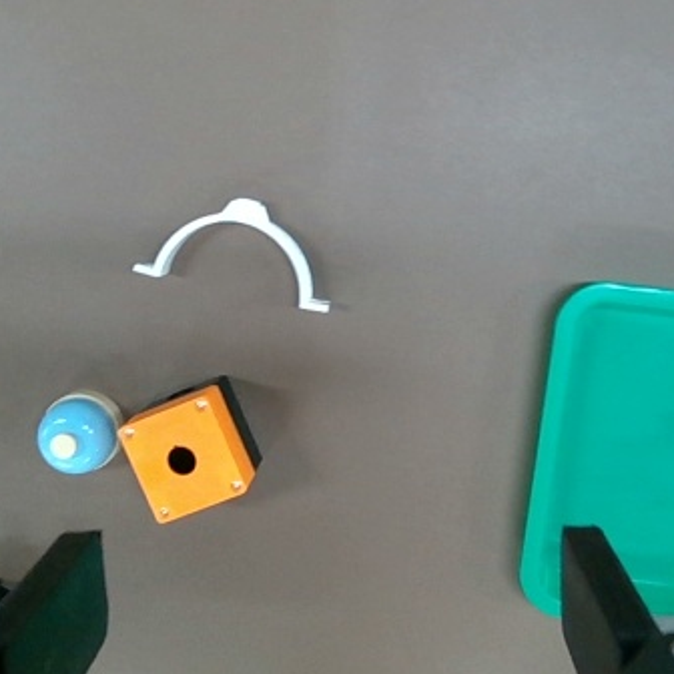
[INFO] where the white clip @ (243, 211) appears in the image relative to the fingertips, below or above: above
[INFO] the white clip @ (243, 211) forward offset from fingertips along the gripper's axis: 17.2 inches
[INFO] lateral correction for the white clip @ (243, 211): left
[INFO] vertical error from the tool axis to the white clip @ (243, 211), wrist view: up 1.8 inches
